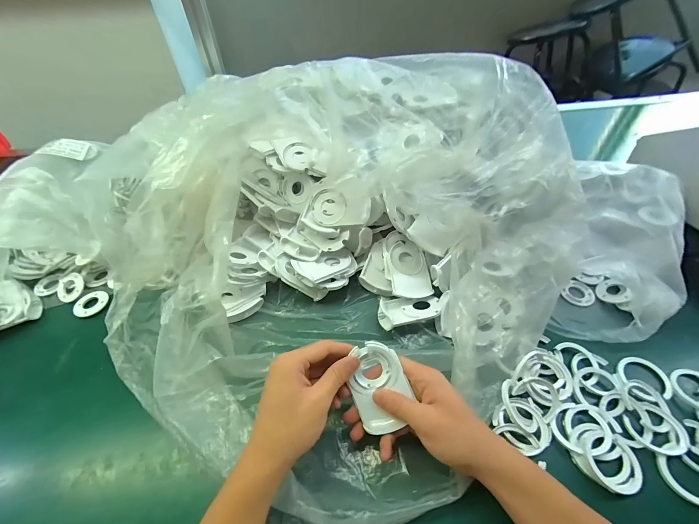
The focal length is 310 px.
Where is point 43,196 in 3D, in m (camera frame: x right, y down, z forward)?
(-0.457, -0.098, 0.460)

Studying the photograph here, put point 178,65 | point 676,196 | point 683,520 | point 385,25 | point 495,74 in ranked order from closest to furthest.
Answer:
point 683,520, point 495,74, point 676,196, point 178,65, point 385,25

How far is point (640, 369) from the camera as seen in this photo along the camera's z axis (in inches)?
14.31

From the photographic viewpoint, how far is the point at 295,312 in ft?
1.401

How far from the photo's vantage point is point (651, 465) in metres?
0.301

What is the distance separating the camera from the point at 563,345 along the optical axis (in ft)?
1.248

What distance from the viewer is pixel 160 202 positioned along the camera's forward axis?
1.375ft

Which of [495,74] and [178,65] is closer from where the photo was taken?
[495,74]

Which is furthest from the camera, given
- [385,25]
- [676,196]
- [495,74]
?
[385,25]

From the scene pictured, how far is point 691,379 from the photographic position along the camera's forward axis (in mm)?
353

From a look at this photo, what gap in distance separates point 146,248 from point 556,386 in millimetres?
530

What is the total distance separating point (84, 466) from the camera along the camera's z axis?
318mm

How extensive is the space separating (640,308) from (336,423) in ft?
1.311

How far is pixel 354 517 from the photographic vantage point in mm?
259

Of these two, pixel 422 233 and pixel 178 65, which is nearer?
pixel 422 233

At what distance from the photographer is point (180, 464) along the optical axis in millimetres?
312

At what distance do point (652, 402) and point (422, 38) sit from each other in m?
2.183

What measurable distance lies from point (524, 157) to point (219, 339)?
0.426 metres

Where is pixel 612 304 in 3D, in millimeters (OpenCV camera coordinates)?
(365, 59, 428)

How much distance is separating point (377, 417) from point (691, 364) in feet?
1.284

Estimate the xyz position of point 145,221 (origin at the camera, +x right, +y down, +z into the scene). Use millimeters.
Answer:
(-269, -54, 406)

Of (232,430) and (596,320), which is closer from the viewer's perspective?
(232,430)

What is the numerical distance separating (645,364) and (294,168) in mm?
519
